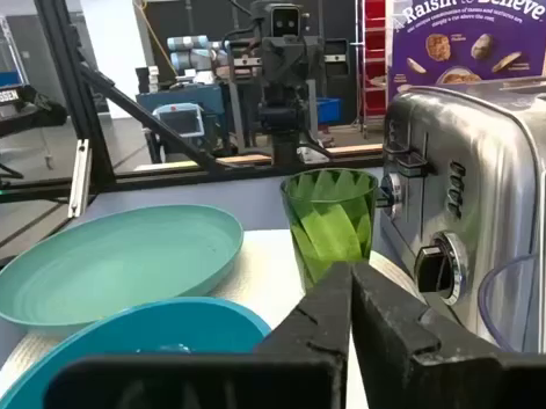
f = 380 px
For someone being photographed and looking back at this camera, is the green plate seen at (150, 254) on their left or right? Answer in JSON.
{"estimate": "right"}
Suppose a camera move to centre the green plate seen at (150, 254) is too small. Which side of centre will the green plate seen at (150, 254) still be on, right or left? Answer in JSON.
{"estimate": "left"}
